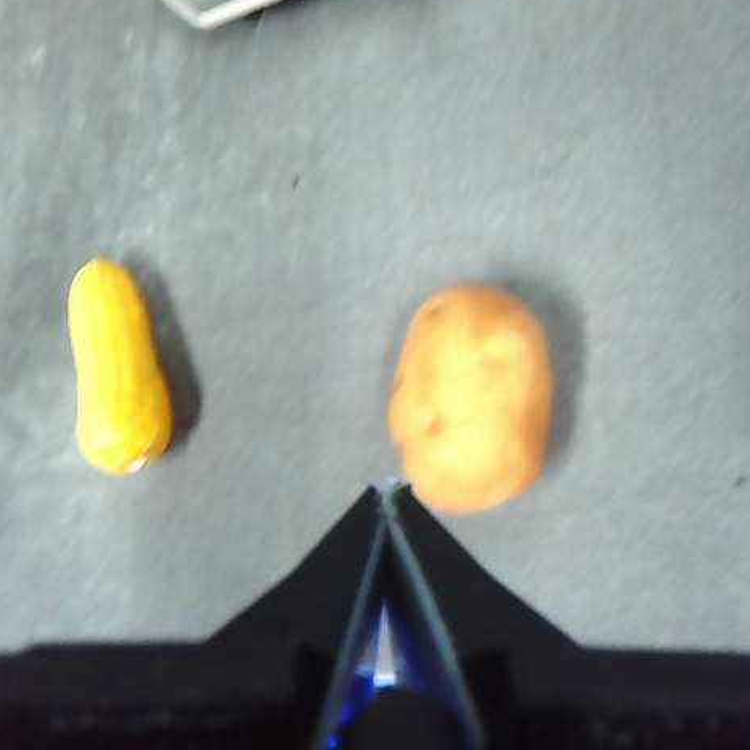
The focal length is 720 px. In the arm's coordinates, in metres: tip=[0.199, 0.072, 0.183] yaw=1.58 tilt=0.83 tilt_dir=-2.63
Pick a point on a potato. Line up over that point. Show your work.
Potato: at (472, 397)
Spot straight below the gripper: (599, 562)
Gap right in the image ≈ -0.028 m
Gap up in the image ≈ 0.055 m
Image right, in the arm's axes = (cos(yaw), sin(yaw)) = (cos(1.58), sin(1.58)) = (-0.009, 1.000)
Image up, in the arm's axes = (-sin(yaw), cos(yaw)) = (-1.000, -0.009)
Move = gap right × image right + gap up × image up = -0.028 × (-0.009, 1.000) + 0.055 × (-1.000, -0.009) = (-0.055, -0.028) m
New position = tip + move = (0.199, 0.072) + (-0.055, -0.028) = (0.144, 0.044) m
Length of the move = √((-0.055)² + (-0.028)²) = 0.062 m
Lined up before the move (within 0.02 m)? 0.062 ≥ 0.02, so no
